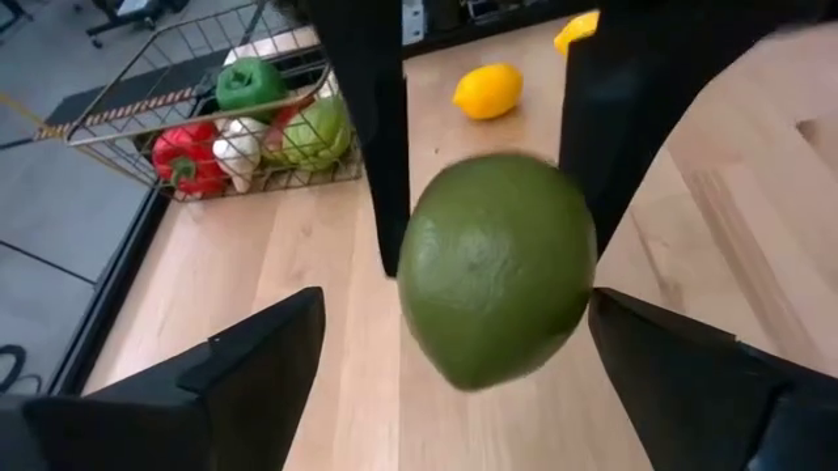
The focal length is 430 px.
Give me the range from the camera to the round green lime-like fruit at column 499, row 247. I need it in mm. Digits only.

83

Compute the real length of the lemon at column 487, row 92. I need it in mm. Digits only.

70

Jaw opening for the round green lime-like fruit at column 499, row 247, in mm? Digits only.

42

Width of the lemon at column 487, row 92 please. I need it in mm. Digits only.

49

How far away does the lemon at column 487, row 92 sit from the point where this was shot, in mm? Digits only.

418

